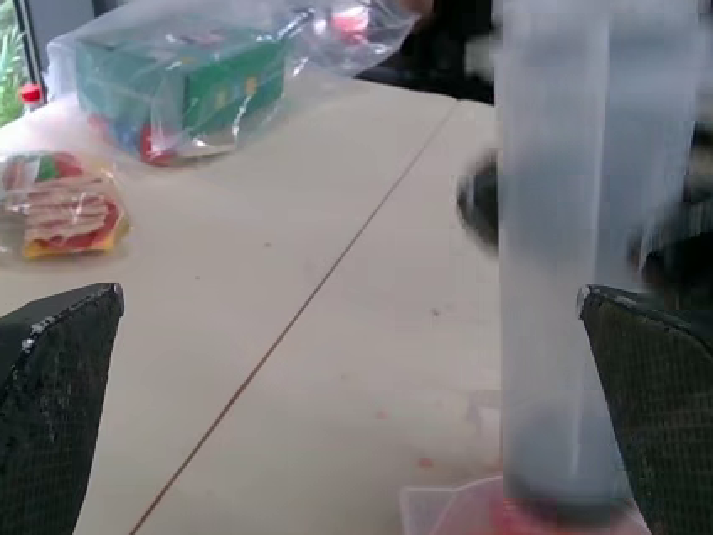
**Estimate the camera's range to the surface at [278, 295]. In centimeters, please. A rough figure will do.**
Close to 46 cm.

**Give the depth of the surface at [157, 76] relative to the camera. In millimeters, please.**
Estimated at 556 mm.

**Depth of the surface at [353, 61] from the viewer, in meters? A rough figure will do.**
Looks like 0.74 m.

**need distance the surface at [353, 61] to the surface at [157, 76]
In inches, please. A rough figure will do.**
My estimate is 10 in.

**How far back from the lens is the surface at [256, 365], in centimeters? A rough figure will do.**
It's roughly 41 cm from the lens.

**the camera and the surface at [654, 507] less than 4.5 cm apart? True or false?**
False

